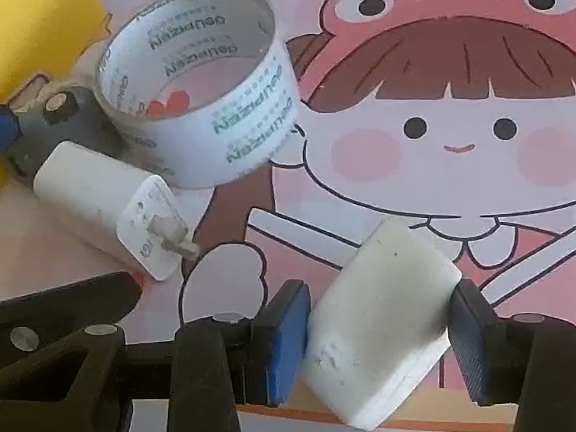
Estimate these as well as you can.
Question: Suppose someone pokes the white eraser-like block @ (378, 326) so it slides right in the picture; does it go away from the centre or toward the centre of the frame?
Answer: Away from the centre.

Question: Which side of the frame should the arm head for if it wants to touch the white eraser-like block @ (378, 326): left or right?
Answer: Right.

